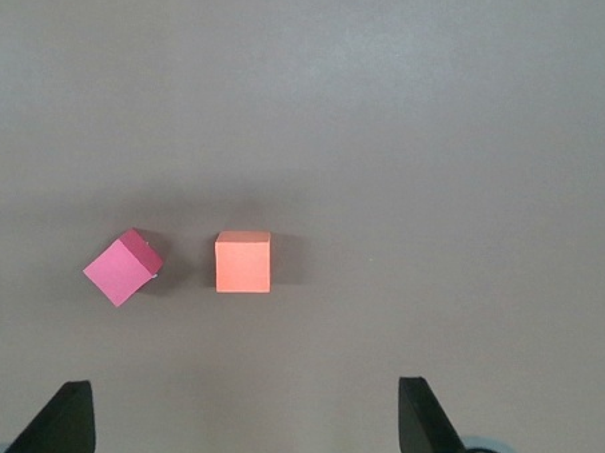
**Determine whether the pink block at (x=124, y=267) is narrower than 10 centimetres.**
yep

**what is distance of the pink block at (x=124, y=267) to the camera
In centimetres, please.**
59.2 centimetres, roughly.

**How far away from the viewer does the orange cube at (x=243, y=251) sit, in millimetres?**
Roughly 591 millimetres.

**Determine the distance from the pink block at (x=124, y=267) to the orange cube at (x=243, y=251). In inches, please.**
Looks like 5.4 inches.

